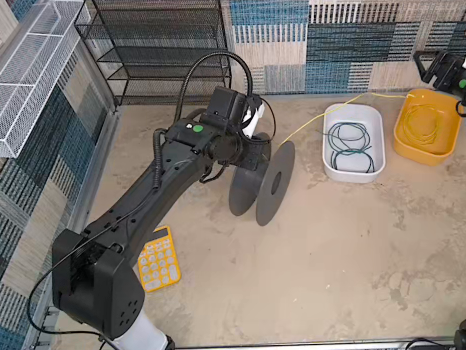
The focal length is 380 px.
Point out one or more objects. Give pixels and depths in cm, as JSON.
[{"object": "black wire shelf rack", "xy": [150, 48], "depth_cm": 112.3}, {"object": "white wire mesh basket", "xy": [5, 121], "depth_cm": 71.8}]
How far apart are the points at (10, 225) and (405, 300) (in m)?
0.858
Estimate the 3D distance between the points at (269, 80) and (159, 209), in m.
0.786
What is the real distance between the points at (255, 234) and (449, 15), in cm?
80.7
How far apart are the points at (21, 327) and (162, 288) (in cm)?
30.4
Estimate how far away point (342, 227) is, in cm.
95.2
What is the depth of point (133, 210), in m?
0.478
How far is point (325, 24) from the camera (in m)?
1.087
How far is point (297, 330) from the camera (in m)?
0.796
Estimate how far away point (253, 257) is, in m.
0.894
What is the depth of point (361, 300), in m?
0.833
